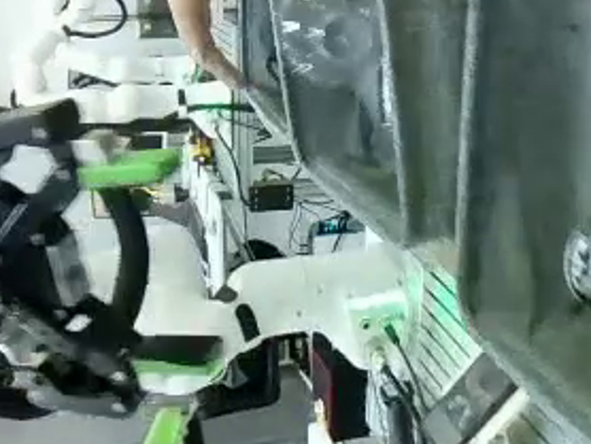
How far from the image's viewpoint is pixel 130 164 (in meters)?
0.305

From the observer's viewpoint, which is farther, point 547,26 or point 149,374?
point 547,26

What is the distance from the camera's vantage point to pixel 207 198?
2.843 meters

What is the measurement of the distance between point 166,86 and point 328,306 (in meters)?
1.599

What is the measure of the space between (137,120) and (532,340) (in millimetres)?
2279

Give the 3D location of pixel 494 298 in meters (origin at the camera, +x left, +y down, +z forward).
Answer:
(-0.115, 0.045, 0.433)

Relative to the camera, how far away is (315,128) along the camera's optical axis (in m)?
0.772

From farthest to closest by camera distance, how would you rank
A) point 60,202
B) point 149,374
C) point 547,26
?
point 547,26
point 149,374
point 60,202

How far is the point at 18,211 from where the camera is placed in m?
0.329

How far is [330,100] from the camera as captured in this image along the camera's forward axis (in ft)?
2.536

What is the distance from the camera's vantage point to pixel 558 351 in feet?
1.293

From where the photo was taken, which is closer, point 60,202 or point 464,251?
point 60,202

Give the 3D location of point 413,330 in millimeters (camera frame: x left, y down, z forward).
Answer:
(-166, 155, 1073)

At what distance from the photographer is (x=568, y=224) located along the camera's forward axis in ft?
1.422

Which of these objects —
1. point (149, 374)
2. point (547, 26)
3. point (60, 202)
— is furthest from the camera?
point (547, 26)

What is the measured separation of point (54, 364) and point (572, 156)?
307 mm

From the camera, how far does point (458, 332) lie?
37.65 inches

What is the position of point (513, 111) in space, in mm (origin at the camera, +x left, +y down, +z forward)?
(-120, -61, 409)

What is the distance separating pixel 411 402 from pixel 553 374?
747 mm

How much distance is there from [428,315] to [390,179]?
38.1 cm

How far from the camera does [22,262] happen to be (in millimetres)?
341
